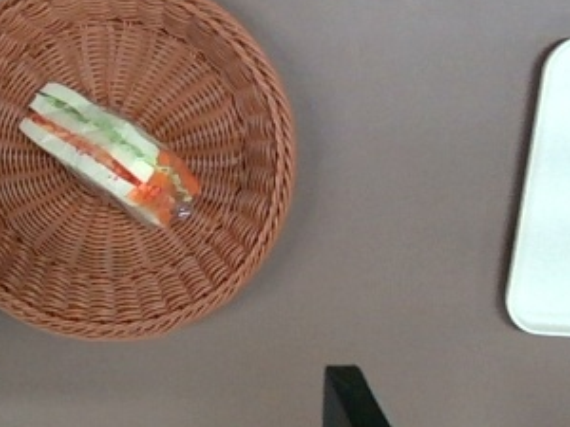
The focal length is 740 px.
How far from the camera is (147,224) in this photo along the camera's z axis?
0.61 m

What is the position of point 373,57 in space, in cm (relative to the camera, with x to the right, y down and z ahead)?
(7.3, -13.1, 61.8)

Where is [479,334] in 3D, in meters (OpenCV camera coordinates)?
(0.173, 0.107, 0.698)

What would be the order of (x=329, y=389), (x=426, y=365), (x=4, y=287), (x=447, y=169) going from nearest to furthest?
(x=329, y=389), (x=4, y=287), (x=447, y=169), (x=426, y=365)

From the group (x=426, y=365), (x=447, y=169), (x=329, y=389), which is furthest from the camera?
(x=426, y=365)

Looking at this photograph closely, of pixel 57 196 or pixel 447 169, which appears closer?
pixel 57 196

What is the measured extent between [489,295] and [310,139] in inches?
8.51

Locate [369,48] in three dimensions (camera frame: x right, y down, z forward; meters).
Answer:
(0.070, -0.139, 0.615)

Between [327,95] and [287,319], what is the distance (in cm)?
20.2

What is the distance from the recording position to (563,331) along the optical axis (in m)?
0.70

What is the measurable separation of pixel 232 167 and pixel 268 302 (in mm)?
131

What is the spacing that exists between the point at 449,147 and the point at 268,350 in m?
0.24

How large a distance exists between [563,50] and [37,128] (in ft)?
1.45

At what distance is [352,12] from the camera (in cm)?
60.6

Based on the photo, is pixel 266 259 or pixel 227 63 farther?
pixel 266 259

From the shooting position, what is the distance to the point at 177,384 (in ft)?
2.22

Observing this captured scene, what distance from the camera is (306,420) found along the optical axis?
2.299 ft

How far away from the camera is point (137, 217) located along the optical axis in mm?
607

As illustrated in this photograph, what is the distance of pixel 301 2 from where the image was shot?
1.961ft

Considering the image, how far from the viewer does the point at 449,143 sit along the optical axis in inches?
25.46

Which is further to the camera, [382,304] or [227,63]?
[382,304]

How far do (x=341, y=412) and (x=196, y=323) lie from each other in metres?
0.54

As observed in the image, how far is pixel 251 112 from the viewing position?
23.30 inches
